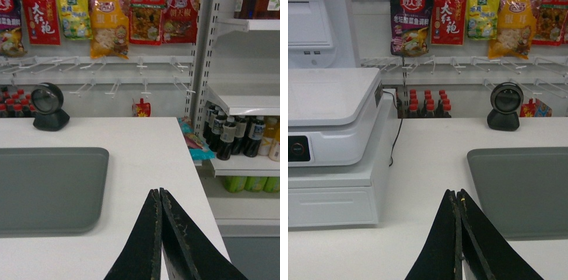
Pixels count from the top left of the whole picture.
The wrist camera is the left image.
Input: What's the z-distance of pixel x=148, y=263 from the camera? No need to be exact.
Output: 6 centimeters.
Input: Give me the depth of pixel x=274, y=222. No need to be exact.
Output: 116 centimeters.
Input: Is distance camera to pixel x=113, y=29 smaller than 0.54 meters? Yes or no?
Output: No.
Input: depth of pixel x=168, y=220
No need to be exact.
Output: 8 centimeters.
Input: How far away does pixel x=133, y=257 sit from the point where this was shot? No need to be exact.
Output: 6 centimeters.
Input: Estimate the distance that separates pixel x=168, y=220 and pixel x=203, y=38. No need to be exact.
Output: 119 centimeters.
